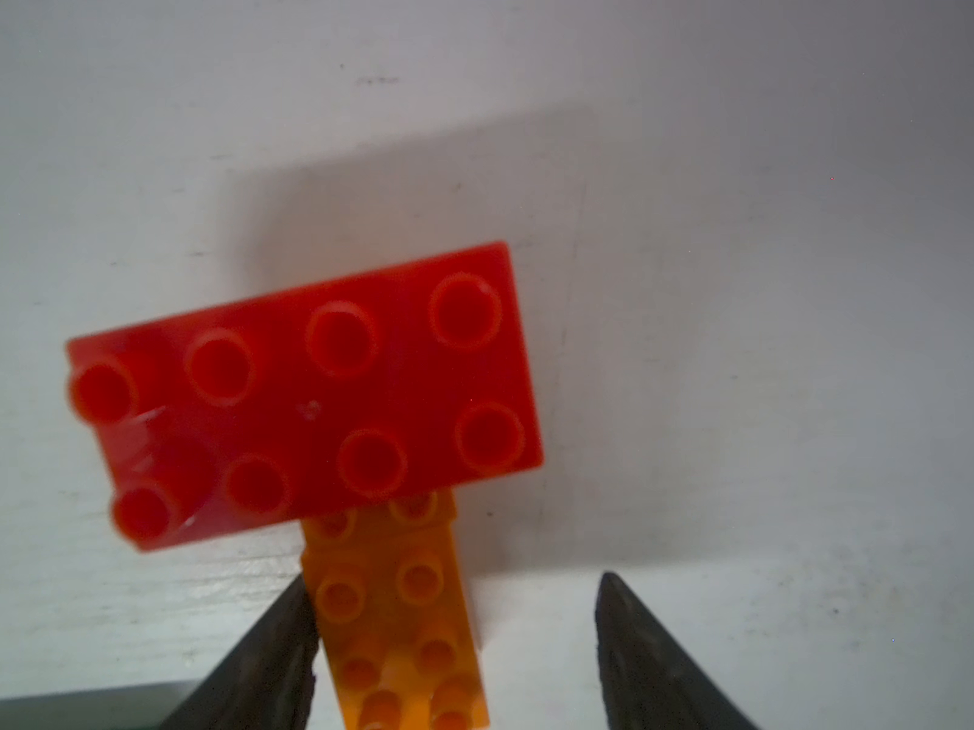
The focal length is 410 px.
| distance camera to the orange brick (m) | 0.08 |
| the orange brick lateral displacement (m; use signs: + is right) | -0.01 |
